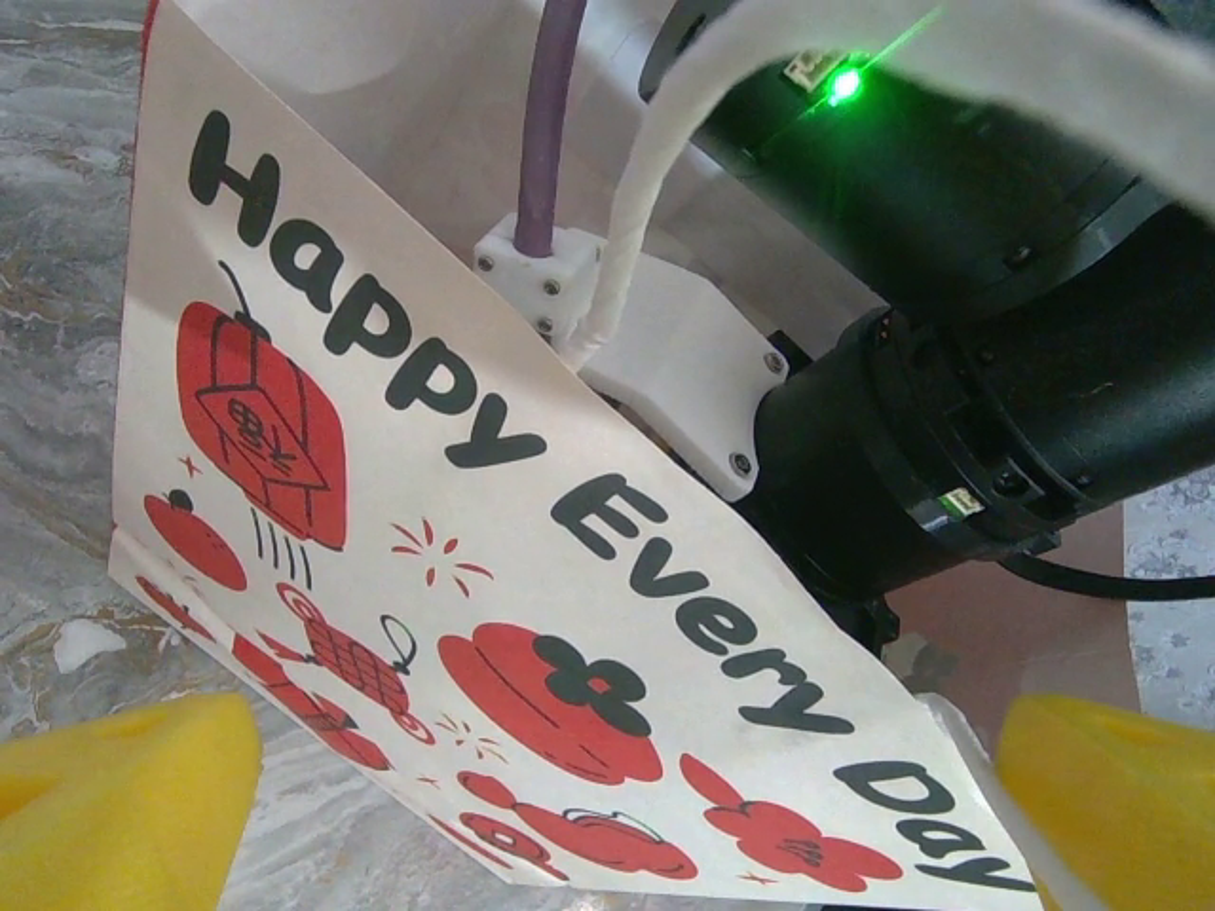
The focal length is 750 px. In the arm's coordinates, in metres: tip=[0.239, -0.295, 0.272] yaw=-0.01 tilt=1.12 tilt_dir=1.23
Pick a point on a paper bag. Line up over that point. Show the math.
Paper bag: at (431, 634)
Going straight down, the gripper lands at: (247, 859)
Error right in the image ≈ 0.003 m
Error up in the image ≈ 0.039 m
Image right, in the arm's axes = (cos(yaw), sin(yaw)) = (cos(-0.01), sin(-0.01)) = (1.000, -0.010)
Image up, in the arm's axes = (-sin(yaw), cos(yaw)) = (0.010, 1.000)
Move = error right × image right + error up × image up = 0.003 × (1.000, -0.010) + 0.039 × (0.010, 1.000) = (0.003, 0.039) m
Goal = tip + move = (0.239, -0.295) + (0.003, 0.039) = (0.242, -0.256) m
Length of the move = √(0.003² + 0.039²) = 0.039 m
Lined up before moving (within 0.02 m)? 0.039 ≥ 0.02, so no
